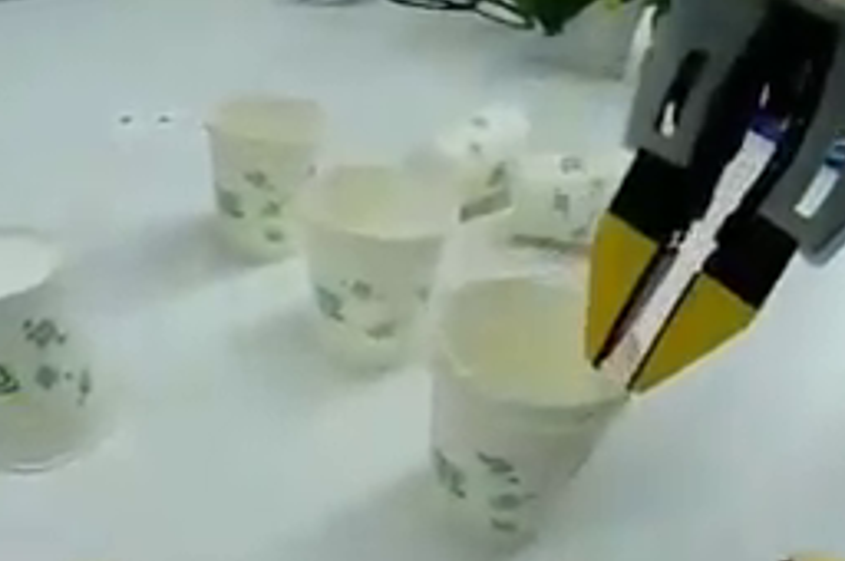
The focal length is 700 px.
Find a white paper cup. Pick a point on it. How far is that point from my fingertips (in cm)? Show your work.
Where the fingertips would meet: pixel (431, 526), depth ≈ 12.4 cm
White paper cup: pixel (526, 404), depth ≈ 21.7 cm
Forward = object depth - fingertip depth = 21.7 - 12.4 = 9.3 cm
Right of the fingertips ≈ 2.8 cm
Down from the fingertips ≈ -0.4 cm
Straight-line distance = √(forward² + right² + down²) = √(9.3² + 2.8² + (-0.4)²) = 9.7 cm
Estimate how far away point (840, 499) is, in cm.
31.3
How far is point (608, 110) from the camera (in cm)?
77.6
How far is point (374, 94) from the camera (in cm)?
69.4
